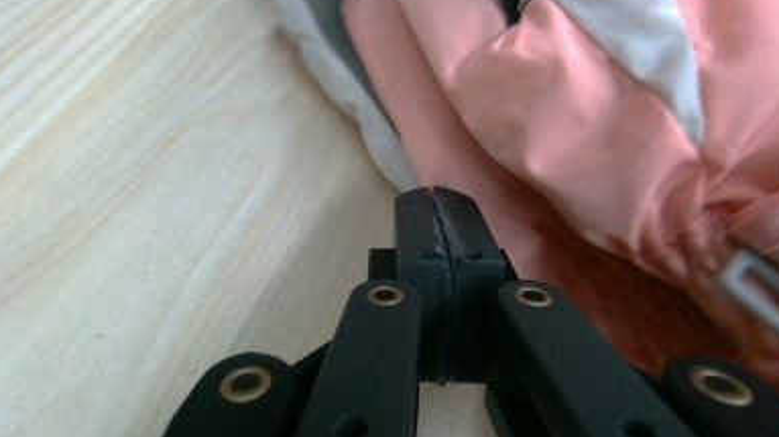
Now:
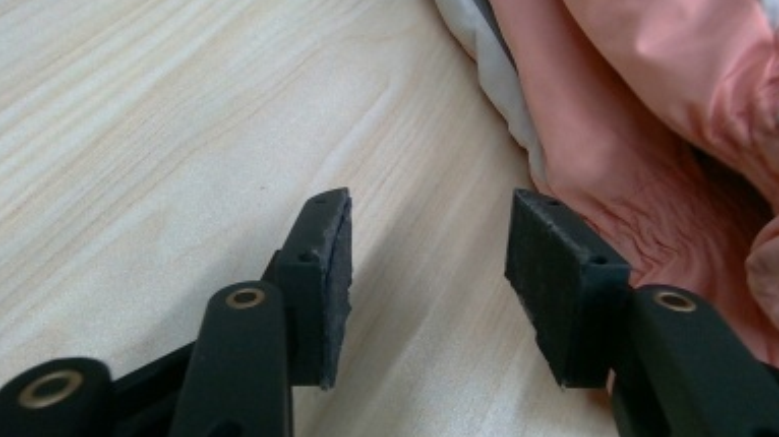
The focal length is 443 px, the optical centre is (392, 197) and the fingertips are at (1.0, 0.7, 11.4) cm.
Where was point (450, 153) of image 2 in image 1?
[342, 248]
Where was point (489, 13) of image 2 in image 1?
[364, 77]
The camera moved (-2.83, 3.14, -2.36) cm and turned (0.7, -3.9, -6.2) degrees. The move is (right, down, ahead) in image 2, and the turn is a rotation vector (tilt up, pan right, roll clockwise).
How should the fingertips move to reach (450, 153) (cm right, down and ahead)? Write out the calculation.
Match in image 1: (342, 248)
Lens distortion: small
Without the rotation = (342, 248) rotated by (-0.7, 3.9, 6.2) degrees = (367, 249)
Shift in y = 249 - 153 = 96 px
Pixels from centre = 249 - 197 = 52 px
Depth = (focal length * move down - pixels from centre * move ahead) / shift = (443 * 3.14 - 52 * (-2.36)) / 96 = (1391.02 - (-122.72)) / 96 = 1513.74 / 96 = 15.8 cm
Right of the camera = (x - centre x) * depth / focal length = (450 - 392) * 15.8 / 443 = 2.1 cm
Down from the camera = (y - centre y) * depth / focal length = (153 - 197) * 15.8 / 443 = -1.6 cm
From the fingertips = (right, down, depth) - fingertips = (2.1, -1.6, 15.8) - (1.0, 0.7, 11.4) = (1.1, -2.3, 4.4) cm
Would the fingertips close on that exact spot? no
